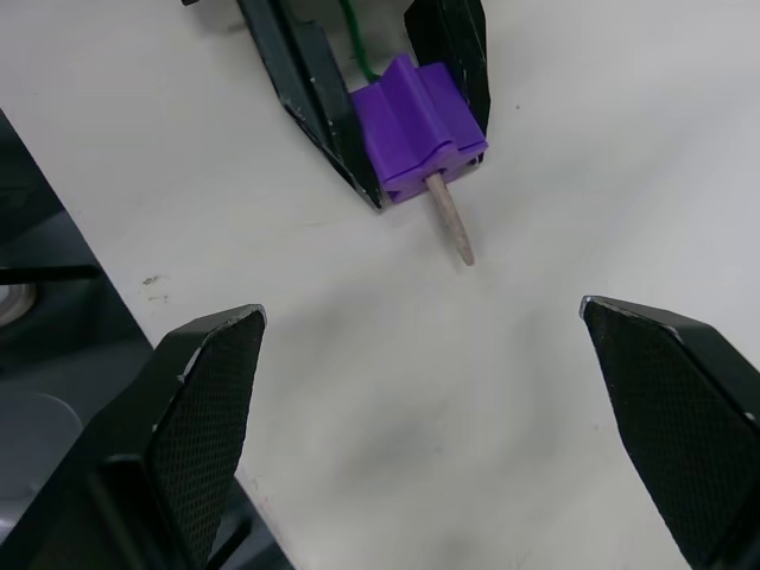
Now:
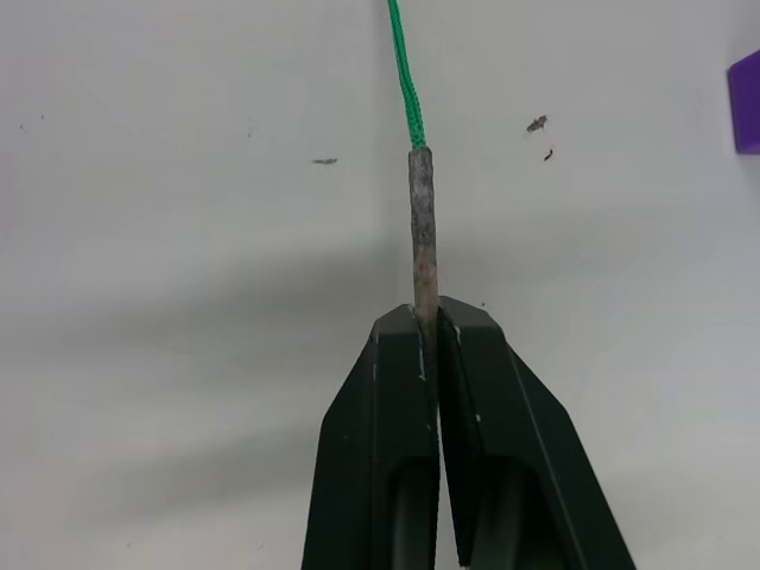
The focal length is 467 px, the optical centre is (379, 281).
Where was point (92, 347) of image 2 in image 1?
[256, 251]
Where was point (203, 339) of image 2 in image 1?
[329, 215]
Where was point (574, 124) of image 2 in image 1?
out of view
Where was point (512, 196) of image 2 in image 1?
[498, 27]
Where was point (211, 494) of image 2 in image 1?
[385, 317]
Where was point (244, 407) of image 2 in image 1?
[379, 249]
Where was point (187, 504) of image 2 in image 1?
[371, 330]
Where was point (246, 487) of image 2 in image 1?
[406, 302]
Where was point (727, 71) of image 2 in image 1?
out of view
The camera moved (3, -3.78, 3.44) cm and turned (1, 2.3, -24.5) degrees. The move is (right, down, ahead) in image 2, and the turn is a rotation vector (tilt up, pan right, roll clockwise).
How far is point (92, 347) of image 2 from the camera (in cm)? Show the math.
Same point in image 1: (256, 251)
Lens distortion: small
With the camera's turn undone = (256, 251) rotated by (-1, -2.3, 24.5) degrees = (259, 206)
Parallax in x = 259 − 92 = 167 px
Pixels from centre = 259 − 379 = -120 px
Depth = (focal length × move right − pixels from centre × move ahead) / parallax = (467 × 3 − (-120) × 3.44) / 167 = (1401 − (-412.8)) / 167 = 1813.8 / 167 = 10.9 cm
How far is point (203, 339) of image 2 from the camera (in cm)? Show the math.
Same point in image 1: (329, 215)
Lens distortion: small
With the camera's turn undone = (329, 215) rotated by (-1, -2.3, 24.5) degrees = (341, 204)
Parallax in x = 341 − 203 = 138 px
Pixels from centre = 341 − 379 = -38 px
Depth = (focal length × move right − pixels from centre × move ahead) / parallax = (467 × 3 − (-38) × 3.44) / 138 = (1401 − (-130.72)) / 138 = 1531.72 / 138 = 11.1 cm
